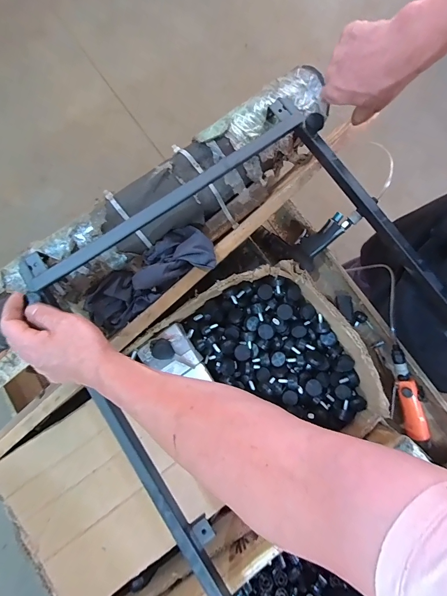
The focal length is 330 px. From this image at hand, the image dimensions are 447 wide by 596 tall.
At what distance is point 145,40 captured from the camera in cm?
149.4

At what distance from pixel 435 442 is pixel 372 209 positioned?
537mm

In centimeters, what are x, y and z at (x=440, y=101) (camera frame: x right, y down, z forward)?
(102.6, -92.8, 141.3)

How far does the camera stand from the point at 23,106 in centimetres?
156.0

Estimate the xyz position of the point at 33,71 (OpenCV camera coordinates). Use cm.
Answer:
(-94.0, -113.2, 153.7)

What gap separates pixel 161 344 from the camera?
22.36 inches

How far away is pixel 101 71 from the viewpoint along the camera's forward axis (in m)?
1.525

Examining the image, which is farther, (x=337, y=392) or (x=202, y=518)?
(x=337, y=392)

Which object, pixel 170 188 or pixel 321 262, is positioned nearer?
pixel 170 188

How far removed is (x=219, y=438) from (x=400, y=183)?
1.594 meters

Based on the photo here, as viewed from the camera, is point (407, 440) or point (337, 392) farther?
point (337, 392)

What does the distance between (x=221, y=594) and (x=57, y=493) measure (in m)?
0.266

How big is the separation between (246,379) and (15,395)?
1.532 ft

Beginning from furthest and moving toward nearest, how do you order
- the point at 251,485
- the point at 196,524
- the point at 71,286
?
the point at 71,286, the point at 196,524, the point at 251,485

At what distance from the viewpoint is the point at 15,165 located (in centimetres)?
140.2

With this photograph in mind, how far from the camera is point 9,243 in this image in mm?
1386

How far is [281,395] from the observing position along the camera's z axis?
0.611 m

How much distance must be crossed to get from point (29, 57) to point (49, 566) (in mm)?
2002

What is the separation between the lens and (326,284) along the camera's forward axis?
734mm

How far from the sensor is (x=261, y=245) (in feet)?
2.437

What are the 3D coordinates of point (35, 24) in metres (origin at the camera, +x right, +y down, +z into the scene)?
(-0.927, -1.358, 1.506)

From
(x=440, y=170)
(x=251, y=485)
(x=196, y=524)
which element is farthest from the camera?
(x=440, y=170)

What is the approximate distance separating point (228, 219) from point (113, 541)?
0.528 m
